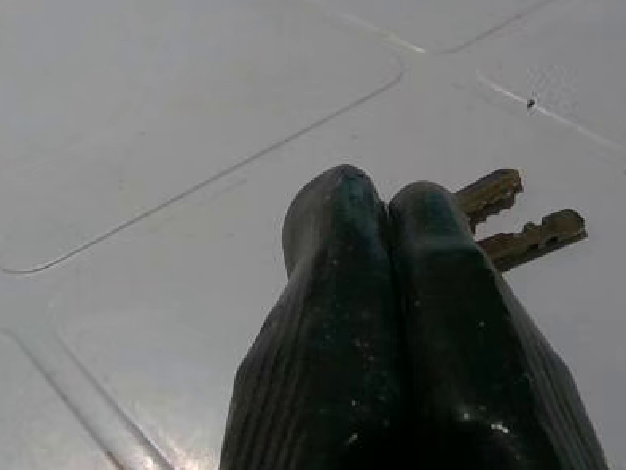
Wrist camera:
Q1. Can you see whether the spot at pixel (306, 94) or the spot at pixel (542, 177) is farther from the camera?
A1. spot at pixel (306, 94)

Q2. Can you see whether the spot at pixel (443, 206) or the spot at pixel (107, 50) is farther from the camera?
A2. spot at pixel (107, 50)

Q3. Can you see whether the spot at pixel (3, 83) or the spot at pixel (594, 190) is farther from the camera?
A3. spot at pixel (3, 83)

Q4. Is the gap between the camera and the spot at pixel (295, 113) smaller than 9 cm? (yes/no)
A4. No

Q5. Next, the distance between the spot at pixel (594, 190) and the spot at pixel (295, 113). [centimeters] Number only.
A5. 6.8

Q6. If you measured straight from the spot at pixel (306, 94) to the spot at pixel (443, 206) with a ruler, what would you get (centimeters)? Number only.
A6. 7.7

